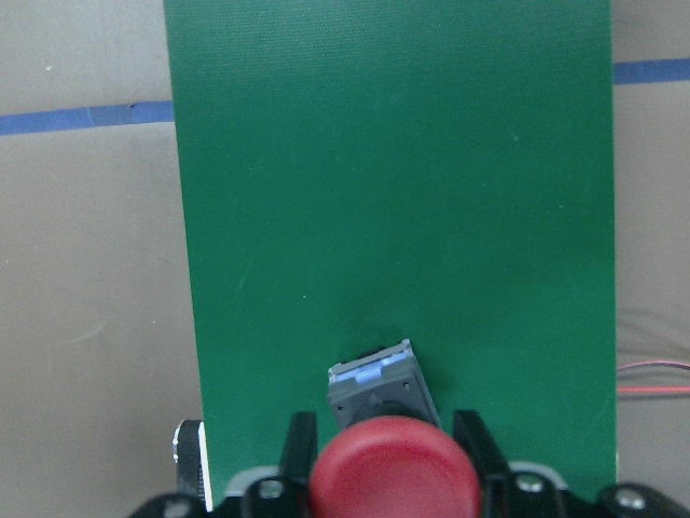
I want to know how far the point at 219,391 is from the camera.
7.3 inches.
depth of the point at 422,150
6.7 inches.
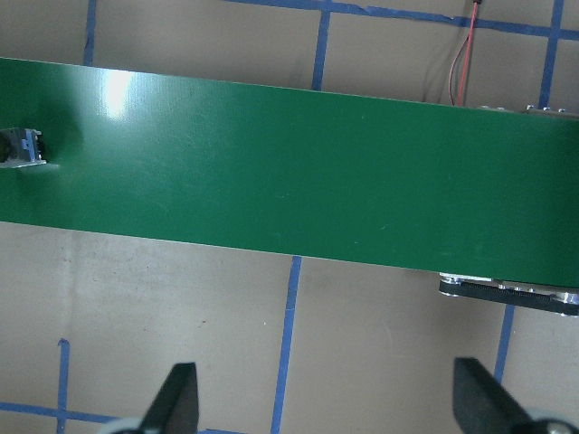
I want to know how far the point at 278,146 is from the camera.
14.8 inches.
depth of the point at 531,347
18.2 inches.
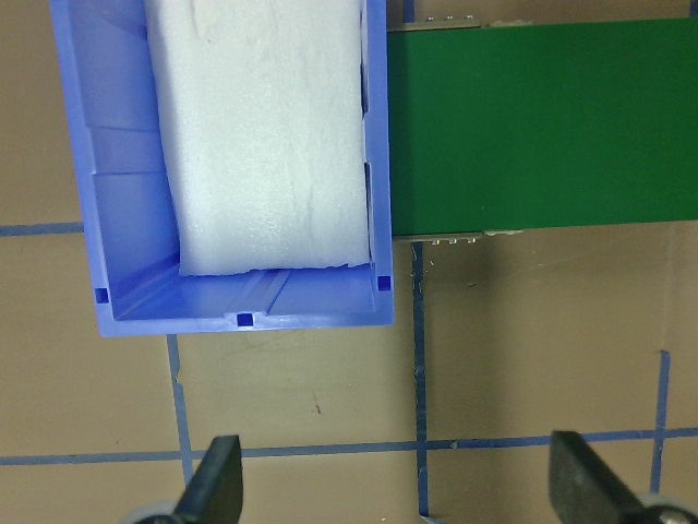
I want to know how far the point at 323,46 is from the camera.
15.9 inches.
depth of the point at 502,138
15.1 inches.
